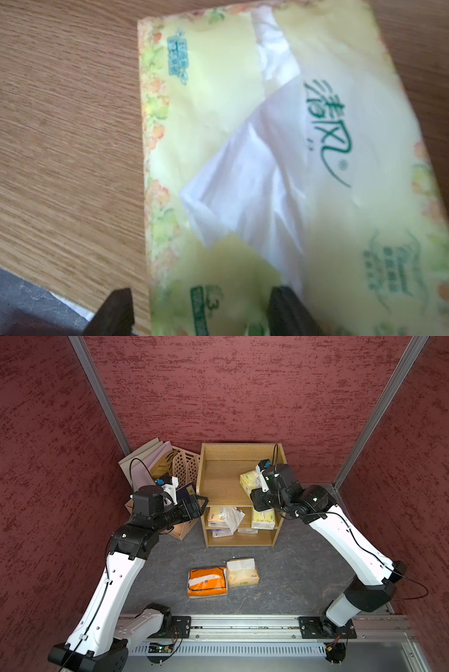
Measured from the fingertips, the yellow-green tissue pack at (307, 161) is 6 cm away.
